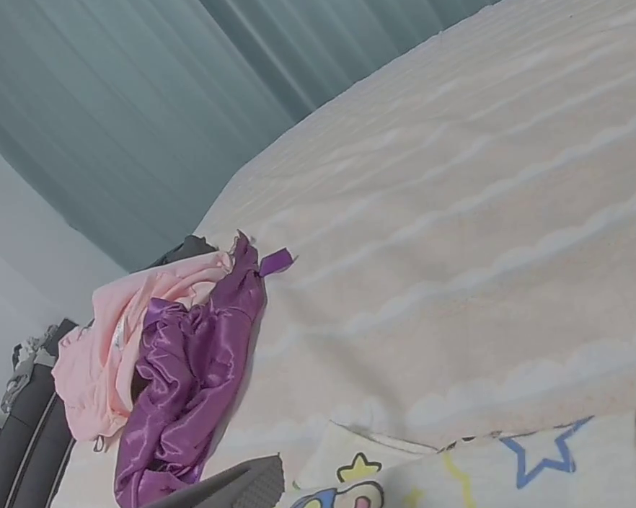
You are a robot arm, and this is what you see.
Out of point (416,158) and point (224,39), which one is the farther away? point (224,39)
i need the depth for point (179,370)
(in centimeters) 32.4 centimeters
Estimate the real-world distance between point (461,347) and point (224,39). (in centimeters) 157.3 centimeters
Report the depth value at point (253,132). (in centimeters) 162.5 centimeters
